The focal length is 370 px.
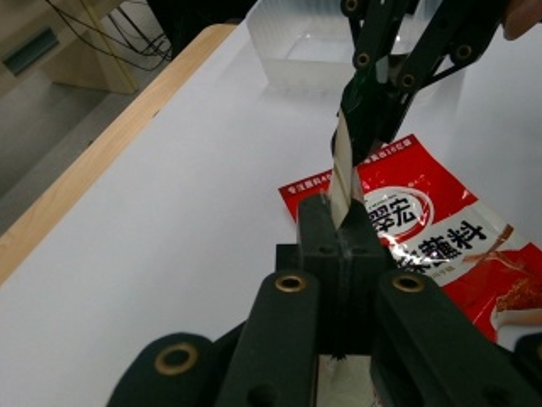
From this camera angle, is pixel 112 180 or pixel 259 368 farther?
pixel 112 180

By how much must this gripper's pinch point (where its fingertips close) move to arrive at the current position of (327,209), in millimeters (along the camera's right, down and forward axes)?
(3, -6, 6)

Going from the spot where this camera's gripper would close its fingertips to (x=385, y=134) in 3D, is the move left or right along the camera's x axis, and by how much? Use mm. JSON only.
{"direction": "right", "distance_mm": 37}

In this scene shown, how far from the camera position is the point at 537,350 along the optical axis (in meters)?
0.054

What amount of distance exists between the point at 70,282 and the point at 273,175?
0.754 feet

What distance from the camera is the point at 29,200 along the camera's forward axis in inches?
56.33

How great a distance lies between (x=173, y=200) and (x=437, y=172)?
0.276 metres

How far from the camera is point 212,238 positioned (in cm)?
36.6

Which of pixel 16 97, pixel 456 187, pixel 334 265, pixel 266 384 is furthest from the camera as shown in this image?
pixel 16 97

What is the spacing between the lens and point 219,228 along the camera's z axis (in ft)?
1.219

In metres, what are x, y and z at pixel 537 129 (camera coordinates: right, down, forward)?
(0.269, -0.074, 0.354)

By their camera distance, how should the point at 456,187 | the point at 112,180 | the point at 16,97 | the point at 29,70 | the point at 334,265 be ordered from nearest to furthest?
1. the point at 334,265
2. the point at 456,187
3. the point at 112,180
4. the point at 29,70
5. the point at 16,97

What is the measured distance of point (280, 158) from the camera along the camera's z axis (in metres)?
0.410

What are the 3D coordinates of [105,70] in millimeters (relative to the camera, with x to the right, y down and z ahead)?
(-730, -590, 1663)

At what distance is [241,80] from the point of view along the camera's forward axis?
519 millimetres

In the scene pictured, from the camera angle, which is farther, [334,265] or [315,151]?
[315,151]

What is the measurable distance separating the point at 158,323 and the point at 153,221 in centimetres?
11.5

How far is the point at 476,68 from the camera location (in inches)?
16.89

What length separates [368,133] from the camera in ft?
0.533

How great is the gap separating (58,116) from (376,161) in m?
1.791

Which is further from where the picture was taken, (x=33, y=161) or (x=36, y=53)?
(x=33, y=161)

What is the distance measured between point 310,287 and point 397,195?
0.294 m

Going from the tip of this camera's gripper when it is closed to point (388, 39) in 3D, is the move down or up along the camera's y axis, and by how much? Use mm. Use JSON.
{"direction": "up", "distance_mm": 76}

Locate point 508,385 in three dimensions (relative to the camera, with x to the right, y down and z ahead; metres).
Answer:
(0.031, 0.024, 0.046)

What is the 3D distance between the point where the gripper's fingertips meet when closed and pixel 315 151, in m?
0.301

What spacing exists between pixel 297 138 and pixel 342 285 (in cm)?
35.4

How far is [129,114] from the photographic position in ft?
1.850
